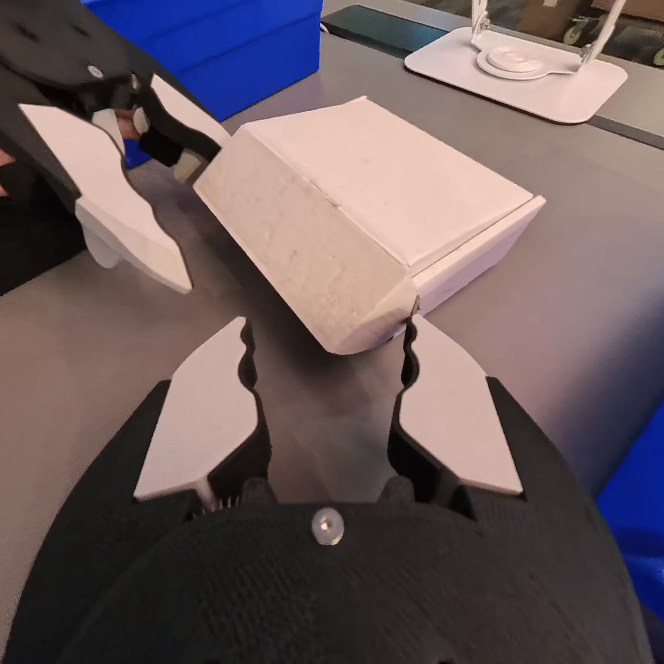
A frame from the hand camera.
(1) Determine whether the blue bin at (233,43) is positioned farther from the camera than point (294,374). (yes/no)
Solution: yes
(2) depth from camera for point (427,490)
In mm, please.
Solution: 69
(3) How much distance separates the camera from point (328,413), in mm?
Solution: 158
